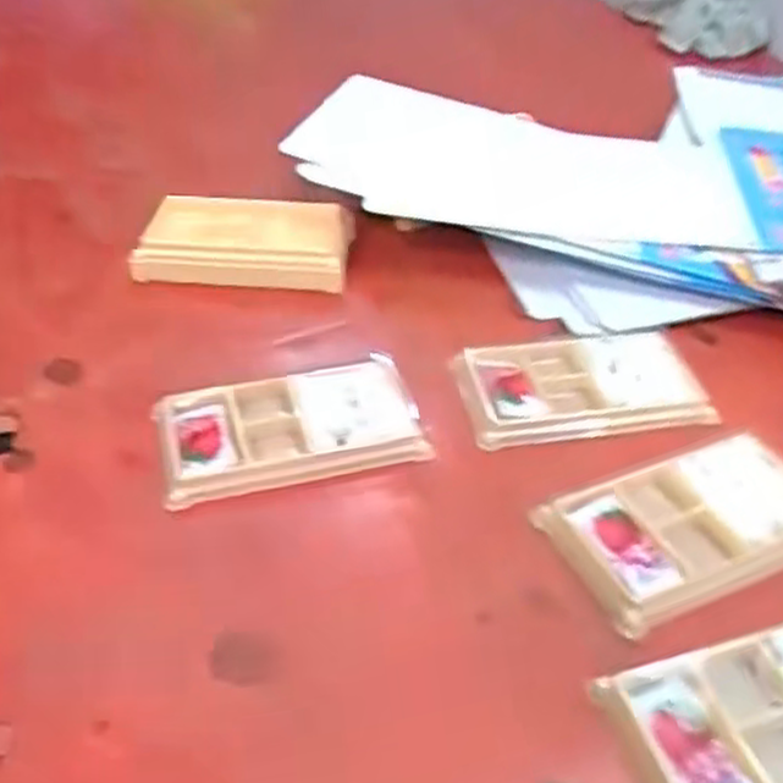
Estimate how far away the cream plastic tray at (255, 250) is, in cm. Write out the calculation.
Endpoints: (139, 237), (348, 250)
Real span ~ 14.6 cm
Span in the image = sqrt((348 - 139)**2 + (250 - 237)**2) = 209 px
Focal length ~ 920 px
Depth = focal length * real span / span in the image = 920 * 14.6 / 209 = 64.3 cm
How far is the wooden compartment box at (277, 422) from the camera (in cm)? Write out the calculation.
Endpoints: (162, 455), (415, 403)
Real span ~ 13.9 cm
Span in the image = sqrt((415 - 162)**2 + (455 - 403)**2) = 258 px
Depth = focal length * real span / span in the image = 920 * 13.9 / 258 = 49.6 cm
